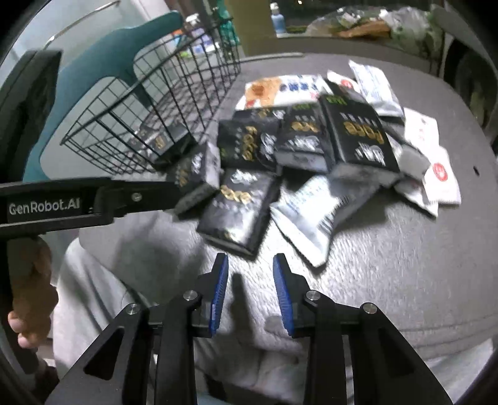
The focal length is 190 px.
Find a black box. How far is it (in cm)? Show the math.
Position in the image: (234, 221)
Opposite edges: (215, 196), (268, 218)
Span in the image = √((268 - 215)² + (218 - 196)²) = 57 px
Physical span ≈ 4.6 cm
Distance from the camera = focal length · physical span / span in the image = 190 · 4.6 / 57 = 15.3 cm
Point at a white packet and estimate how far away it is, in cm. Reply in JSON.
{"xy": [377, 92], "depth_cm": 16.1}
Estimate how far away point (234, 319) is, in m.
0.131
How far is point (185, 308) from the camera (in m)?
0.068
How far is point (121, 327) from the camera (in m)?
0.053
